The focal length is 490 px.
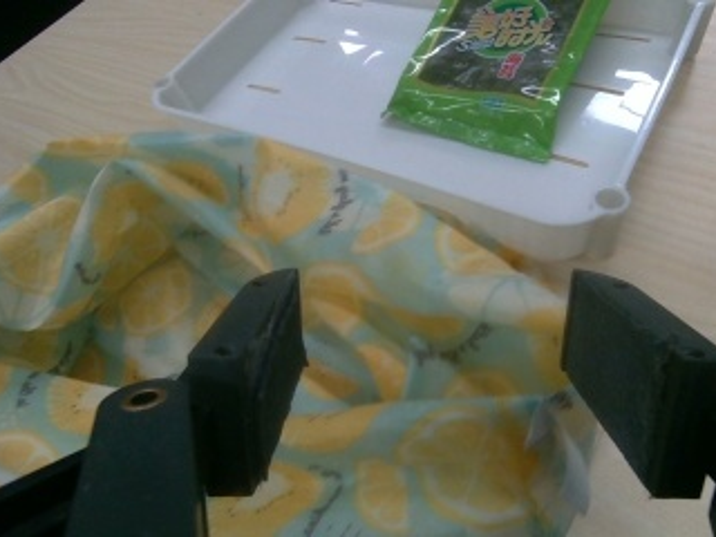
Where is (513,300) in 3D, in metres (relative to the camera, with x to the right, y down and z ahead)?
(0.044, 0.009, 0.135)

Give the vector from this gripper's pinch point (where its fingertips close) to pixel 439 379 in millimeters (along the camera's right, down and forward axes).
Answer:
(12, 31, 53)

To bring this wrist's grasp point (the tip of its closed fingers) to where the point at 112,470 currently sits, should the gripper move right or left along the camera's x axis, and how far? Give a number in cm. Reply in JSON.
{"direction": "left", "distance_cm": 4.3}

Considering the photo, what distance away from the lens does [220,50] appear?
1.270 feet

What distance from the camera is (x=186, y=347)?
26.7 centimetres

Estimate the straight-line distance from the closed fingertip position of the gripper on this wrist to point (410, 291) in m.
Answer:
0.05

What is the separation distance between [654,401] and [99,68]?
0.55m

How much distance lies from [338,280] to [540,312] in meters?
0.08

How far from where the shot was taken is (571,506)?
135 mm

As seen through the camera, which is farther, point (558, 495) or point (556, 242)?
point (556, 242)

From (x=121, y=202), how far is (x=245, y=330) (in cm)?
20.1

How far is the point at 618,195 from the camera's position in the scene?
0.22 m

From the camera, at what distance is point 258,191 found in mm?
216

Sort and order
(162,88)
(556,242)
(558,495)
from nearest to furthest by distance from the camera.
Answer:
(558,495), (556,242), (162,88)

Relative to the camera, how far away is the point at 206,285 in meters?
0.28

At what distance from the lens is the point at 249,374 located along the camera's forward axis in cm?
7.1

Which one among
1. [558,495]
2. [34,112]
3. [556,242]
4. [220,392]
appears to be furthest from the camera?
[34,112]

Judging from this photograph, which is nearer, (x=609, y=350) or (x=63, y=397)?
(x=609, y=350)

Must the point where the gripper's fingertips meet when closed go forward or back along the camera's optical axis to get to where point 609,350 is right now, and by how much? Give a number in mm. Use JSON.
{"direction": "back", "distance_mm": 30}

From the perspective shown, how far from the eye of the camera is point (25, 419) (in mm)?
223

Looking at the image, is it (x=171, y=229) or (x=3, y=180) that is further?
(x=3, y=180)

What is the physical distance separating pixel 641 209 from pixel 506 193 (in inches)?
2.81

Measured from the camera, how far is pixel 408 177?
0.26 metres

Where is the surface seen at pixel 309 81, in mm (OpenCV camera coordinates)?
(-37, -144, 378)

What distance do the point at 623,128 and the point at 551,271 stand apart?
108mm

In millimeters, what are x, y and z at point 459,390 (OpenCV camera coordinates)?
(34, 41, 161)

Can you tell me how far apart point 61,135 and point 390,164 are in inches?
12.01
